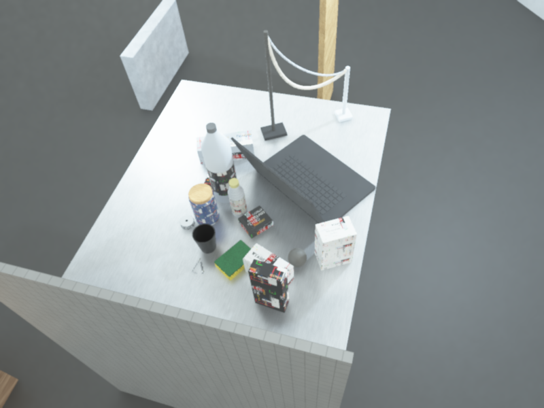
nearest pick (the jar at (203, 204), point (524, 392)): the jar at (203, 204)
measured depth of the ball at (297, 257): 1.29 meters
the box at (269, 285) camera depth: 1.13 meters
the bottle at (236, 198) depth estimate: 1.37 meters
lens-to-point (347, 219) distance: 1.23 meters
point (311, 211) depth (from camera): 1.32 meters
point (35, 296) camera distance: 1.01 meters
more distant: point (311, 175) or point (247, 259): point (311, 175)
